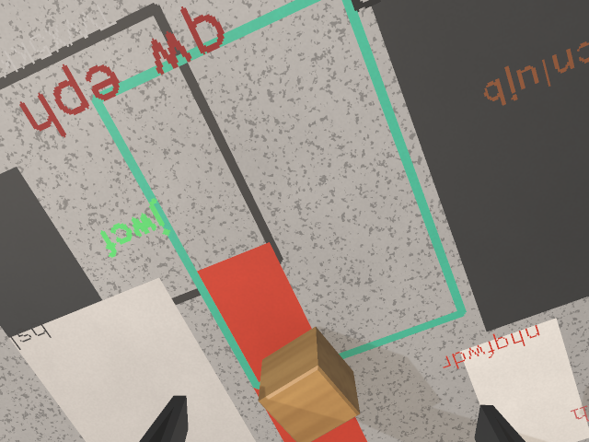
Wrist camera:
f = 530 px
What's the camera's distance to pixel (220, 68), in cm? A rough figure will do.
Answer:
13 centimetres
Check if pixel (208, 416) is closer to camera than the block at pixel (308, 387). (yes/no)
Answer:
no
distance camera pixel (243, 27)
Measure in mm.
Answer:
127 millimetres
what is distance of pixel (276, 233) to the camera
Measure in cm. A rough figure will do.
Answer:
15 centimetres
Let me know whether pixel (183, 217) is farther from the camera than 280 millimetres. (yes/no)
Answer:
no
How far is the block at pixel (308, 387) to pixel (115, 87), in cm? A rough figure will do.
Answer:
9 centimetres
